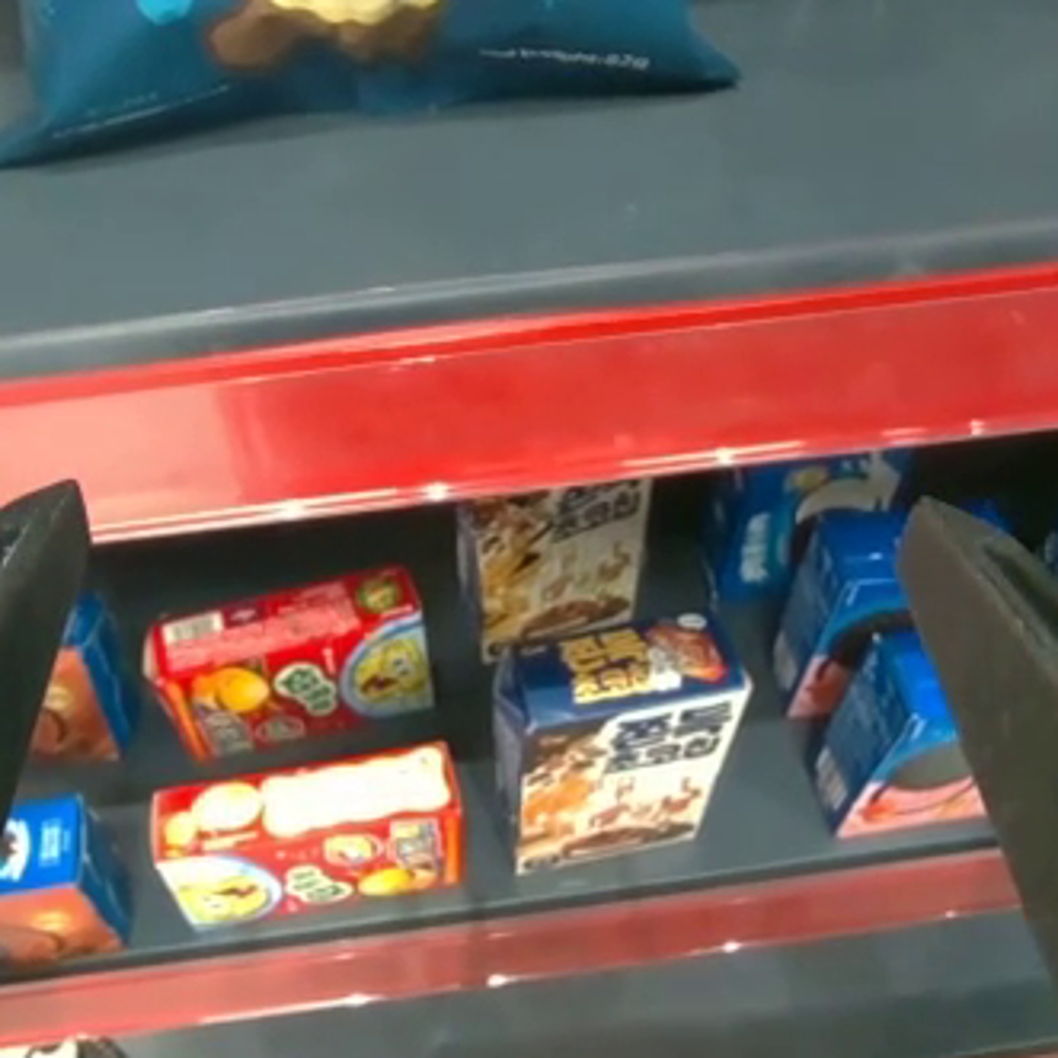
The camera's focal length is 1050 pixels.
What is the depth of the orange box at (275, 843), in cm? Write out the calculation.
Physical span ≈ 15.5 cm
Edges: (158, 864), (461, 812)
Span in the image = sqrt((461 - 158)^2 + (864 - 812)^2) = 307 px
Depth = focal length * physical span / span in the image = 1050 * 15.5 / 307 = 53.0 cm
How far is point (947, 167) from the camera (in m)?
0.266
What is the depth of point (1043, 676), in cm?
9.6
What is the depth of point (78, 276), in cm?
25.4
